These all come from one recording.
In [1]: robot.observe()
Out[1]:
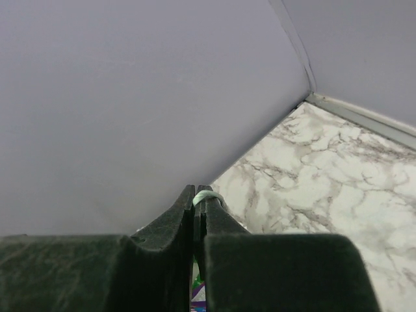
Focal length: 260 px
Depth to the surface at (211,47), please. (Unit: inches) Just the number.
21.1
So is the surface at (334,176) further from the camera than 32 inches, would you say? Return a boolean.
false
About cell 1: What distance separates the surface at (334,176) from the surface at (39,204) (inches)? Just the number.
24.8
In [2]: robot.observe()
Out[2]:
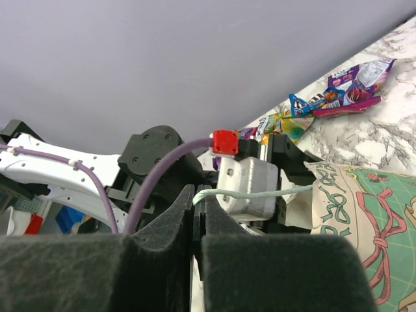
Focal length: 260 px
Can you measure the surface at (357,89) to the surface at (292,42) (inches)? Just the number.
8.2
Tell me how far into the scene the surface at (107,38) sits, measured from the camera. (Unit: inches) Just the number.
21.9
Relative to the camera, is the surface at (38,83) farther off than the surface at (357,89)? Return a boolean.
true
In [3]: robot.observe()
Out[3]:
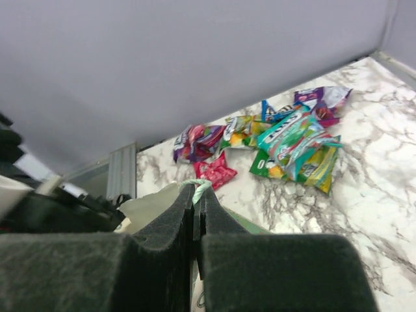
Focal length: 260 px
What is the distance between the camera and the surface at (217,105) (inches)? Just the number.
29.2
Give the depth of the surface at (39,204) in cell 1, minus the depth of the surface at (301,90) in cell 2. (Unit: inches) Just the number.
-3.8
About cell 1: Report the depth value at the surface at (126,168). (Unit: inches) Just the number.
23.6
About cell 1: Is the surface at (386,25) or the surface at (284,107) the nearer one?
surface at (386,25)
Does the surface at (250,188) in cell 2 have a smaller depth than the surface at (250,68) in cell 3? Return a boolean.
true
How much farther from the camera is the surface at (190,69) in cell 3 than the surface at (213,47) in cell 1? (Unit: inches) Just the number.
4.2
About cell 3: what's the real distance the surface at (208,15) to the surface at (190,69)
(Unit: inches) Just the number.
5.2
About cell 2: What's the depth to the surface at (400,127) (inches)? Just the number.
17.8
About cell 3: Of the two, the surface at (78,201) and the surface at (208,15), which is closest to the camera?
surface at (78,201)
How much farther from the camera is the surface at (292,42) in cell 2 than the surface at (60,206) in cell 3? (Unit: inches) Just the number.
16.2
